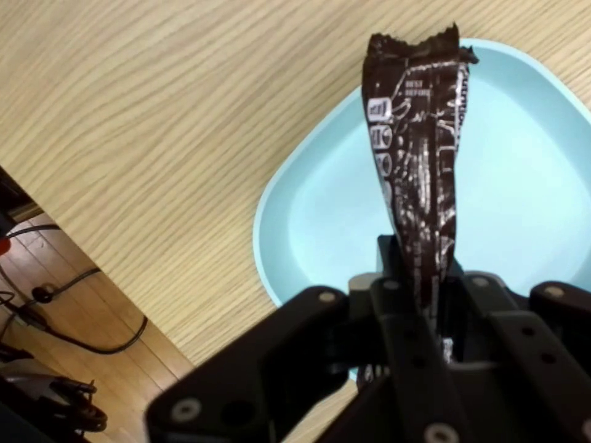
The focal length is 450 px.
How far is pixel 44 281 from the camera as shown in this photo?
1169 millimetres

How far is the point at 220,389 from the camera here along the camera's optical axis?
0.089 meters

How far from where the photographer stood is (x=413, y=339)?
93 millimetres

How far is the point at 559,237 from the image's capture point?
0.823 feet

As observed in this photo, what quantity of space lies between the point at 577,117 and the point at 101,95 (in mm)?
252

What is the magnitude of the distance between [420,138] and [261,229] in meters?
0.132

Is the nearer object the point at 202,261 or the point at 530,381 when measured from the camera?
the point at 530,381

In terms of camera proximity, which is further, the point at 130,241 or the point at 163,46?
the point at 130,241

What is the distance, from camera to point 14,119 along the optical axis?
0.894 ft

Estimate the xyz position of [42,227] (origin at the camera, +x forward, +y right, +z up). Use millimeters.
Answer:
(1119, -598, -15)

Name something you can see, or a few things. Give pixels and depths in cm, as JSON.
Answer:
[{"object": "dark brown wrapped bar", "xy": [417, 135], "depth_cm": 12.7}, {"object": "shallow light-blue dish", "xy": [529, 196], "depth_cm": 24.7}]

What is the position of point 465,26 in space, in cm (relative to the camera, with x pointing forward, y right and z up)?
(22.6, 8.8, 10.1)

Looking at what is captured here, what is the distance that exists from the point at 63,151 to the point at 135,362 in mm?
1086

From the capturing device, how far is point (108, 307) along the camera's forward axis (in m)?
1.188

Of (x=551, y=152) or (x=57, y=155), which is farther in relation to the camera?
(x=57, y=155)

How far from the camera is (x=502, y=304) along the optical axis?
11.1 cm

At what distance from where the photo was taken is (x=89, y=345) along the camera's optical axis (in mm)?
1229
